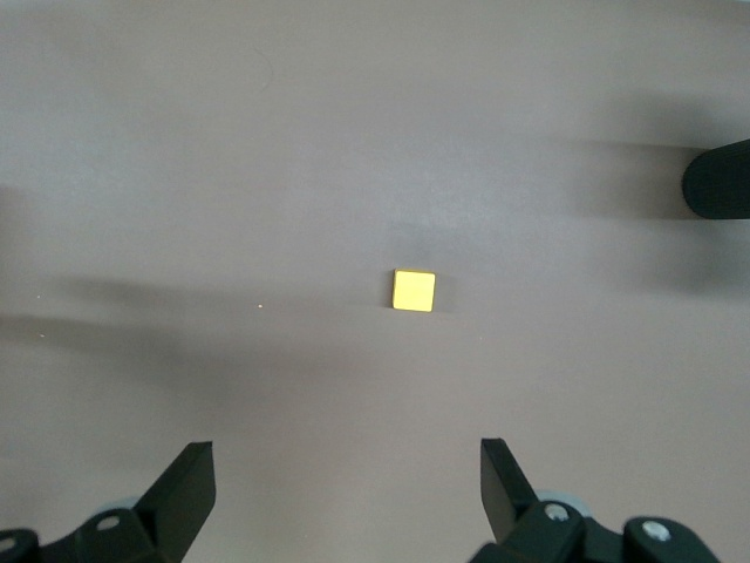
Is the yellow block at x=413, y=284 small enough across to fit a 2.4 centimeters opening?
No
